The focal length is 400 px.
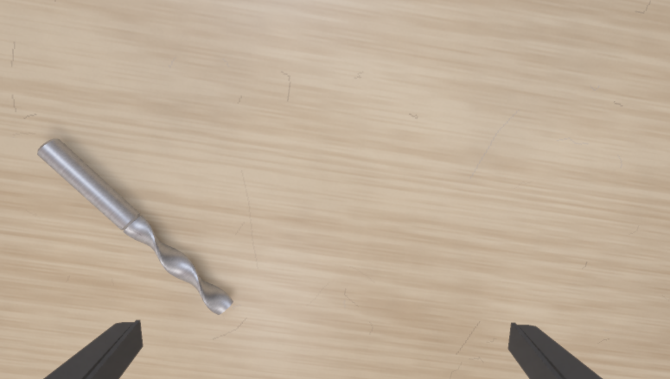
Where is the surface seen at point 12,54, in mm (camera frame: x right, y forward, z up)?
(-110, 132, 46)

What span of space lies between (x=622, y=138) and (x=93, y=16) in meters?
0.194

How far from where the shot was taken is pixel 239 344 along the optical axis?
0.540ft

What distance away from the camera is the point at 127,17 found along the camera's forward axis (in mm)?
131

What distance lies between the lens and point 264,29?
13.5 centimetres

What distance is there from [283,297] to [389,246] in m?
0.047

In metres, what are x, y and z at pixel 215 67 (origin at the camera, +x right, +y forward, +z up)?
(-0.042, 0.137, 0.043)

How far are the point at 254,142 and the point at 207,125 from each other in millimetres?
18

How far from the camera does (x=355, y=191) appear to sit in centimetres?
15.1

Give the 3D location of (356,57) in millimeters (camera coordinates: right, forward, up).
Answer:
(7, 139, 46)

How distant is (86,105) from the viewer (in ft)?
0.452

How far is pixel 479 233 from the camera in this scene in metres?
0.158

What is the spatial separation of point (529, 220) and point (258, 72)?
4.62 inches

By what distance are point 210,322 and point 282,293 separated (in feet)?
0.105

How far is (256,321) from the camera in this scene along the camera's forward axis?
16.2cm

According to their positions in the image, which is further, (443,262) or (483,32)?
(443,262)

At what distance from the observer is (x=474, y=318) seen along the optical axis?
0.167 metres

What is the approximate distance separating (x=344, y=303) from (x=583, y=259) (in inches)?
3.85

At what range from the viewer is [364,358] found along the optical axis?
0.169 metres
